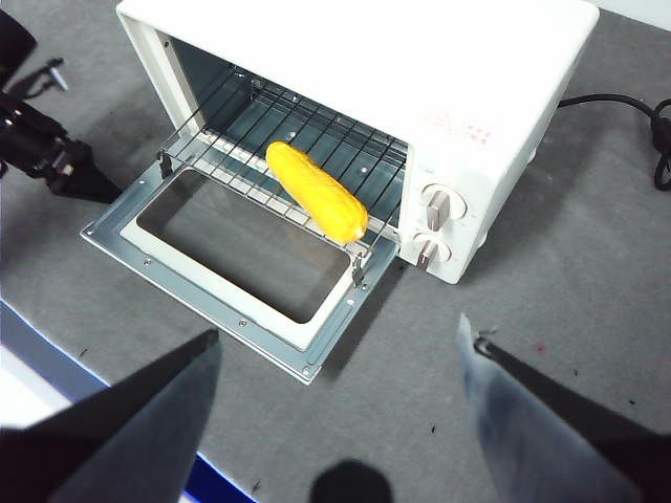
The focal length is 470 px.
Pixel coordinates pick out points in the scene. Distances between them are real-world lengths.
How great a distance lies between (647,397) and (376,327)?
0.844ft

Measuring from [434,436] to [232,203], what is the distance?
13.17 inches

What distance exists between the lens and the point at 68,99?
0.64 meters

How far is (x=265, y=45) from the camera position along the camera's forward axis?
1.240 feet

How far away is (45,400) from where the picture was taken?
1.509 feet

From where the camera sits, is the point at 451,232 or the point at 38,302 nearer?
the point at 451,232

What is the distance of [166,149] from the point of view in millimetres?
592

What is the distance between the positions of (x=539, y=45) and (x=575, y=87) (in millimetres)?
304

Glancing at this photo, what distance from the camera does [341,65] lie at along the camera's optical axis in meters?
0.36

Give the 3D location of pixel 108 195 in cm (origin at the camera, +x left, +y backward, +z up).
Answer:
(26.9, -54.4, 6.2)

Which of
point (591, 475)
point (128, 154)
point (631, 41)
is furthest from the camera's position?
point (631, 41)

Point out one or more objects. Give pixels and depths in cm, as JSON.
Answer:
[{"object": "corn", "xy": [316, 191], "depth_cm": 42.6}]

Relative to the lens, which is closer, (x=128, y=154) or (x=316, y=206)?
(x=316, y=206)

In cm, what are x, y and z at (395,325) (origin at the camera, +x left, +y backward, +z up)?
(-5.3, -48.1, -7.7)

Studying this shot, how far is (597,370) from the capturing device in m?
0.45

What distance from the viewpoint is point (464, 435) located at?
0.43 m

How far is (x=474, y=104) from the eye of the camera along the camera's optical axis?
34.1 cm

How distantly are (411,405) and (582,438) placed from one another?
0.38 m
